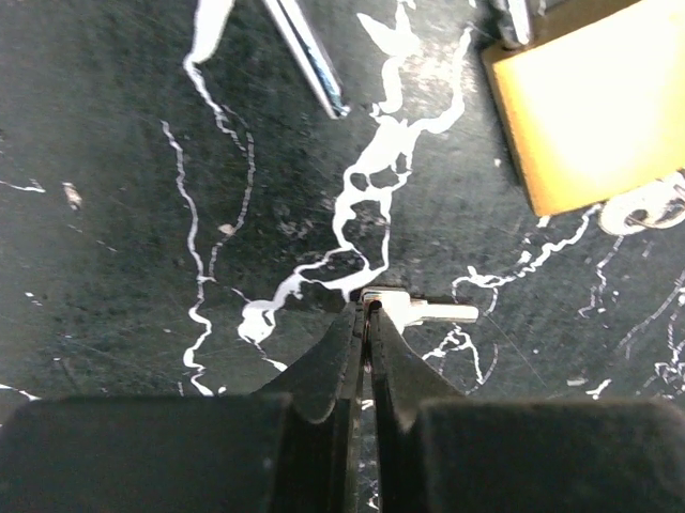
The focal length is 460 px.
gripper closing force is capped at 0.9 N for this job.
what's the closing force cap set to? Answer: it's capped at 0.9 N.
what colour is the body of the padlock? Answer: it's a golden yellow, with a bright glare on it.
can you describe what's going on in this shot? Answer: a dark gripper is reaching in from the bottom edge, with its tips at a small pale metal piece on a black surface with white marble-like veins. a padlock sits at the upper right, partly cut off by the frame. there's also a shiny metal rod coming in from the top.
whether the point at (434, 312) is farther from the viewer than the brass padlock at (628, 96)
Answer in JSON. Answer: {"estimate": true}
